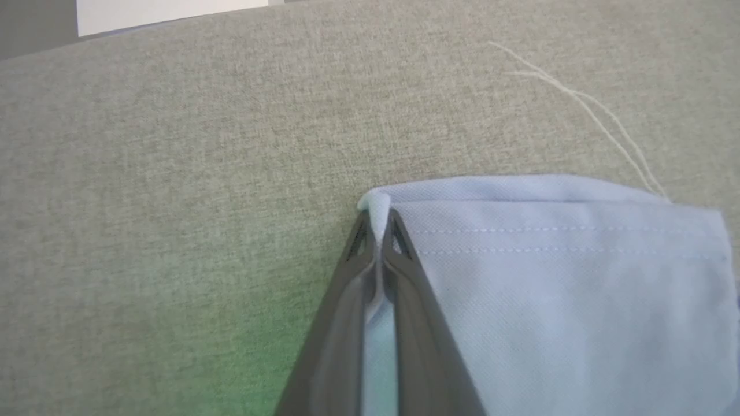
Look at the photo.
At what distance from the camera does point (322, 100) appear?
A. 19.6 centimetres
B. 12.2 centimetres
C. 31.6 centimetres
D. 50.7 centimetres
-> B. 12.2 centimetres
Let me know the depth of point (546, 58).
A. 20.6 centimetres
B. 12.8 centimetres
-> B. 12.8 centimetres
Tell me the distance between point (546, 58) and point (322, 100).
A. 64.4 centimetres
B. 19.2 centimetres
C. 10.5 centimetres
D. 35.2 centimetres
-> C. 10.5 centimetres
